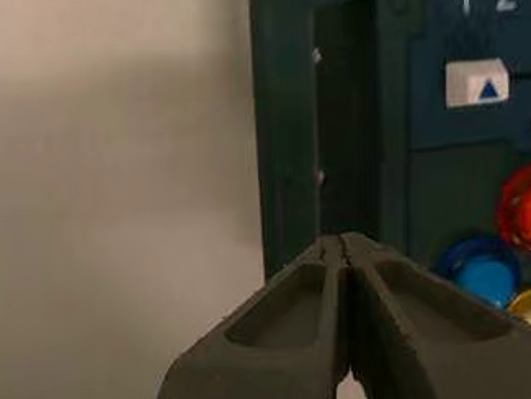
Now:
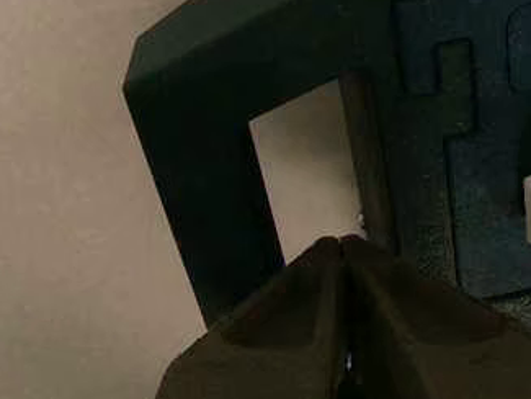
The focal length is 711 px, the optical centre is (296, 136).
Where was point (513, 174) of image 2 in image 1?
[441, 63]
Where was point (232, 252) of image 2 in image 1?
[301, 70]
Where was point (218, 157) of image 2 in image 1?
[308, 10]
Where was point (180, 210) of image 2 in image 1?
[282, 36]
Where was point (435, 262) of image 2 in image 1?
[399, 102]
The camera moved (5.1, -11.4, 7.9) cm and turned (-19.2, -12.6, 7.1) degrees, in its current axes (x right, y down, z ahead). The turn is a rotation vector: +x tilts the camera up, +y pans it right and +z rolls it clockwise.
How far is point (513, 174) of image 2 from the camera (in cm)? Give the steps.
Same point in image 1: (441, 63)
Lens distortion: small
Corrected for the turn = (441, 63) rotated by (19.2, 12.6, -7.1) degrees = (613, -246)
Disparity in y = -246 - 174 = -420 px
Pixels from centre = -246 - 136 = -382 px
Depth = (focal length · move down - pixels from centre · move ahead) / disparity = (711 · (-11.4) - (-382) · 7.9) / (-420) = (-8105.4 - (-3017.8)) / (-420) = -5087.6 / (-420) = 12.1 cm
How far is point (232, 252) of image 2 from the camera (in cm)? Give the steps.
Same point in image 1: (301, 70)
Lens distortion: small
Corrected for the turn = (301, 70) rotated by (19.2, 12.6, -7.1) degrees = (444, -205)
Disparity in y = -205 - 252 = -457 px
Pixels from centre = -205 - 136 = -341 px
Depth = (focal length · move down - pixels from centre · move ahead) / disparity = (711 · (-11.4) - (-341) · 7.9) / (-457) = (-8105.4 - (-2693.9)) / (-457) = -5411.5 / (-457) = 11.8 cm
